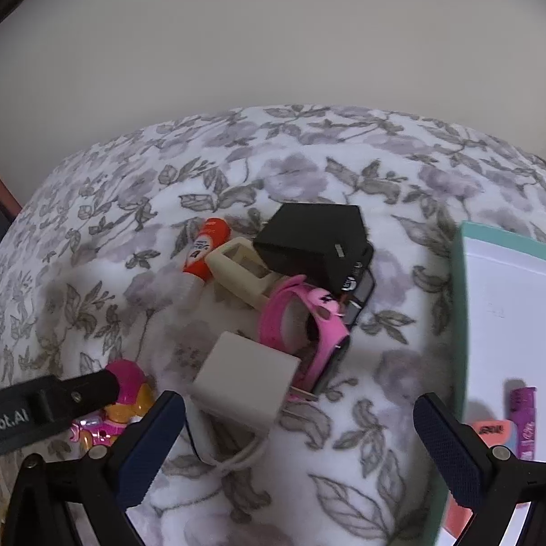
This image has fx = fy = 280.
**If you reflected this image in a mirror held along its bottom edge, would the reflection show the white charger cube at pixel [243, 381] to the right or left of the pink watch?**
left

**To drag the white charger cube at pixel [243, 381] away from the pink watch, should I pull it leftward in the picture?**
yes

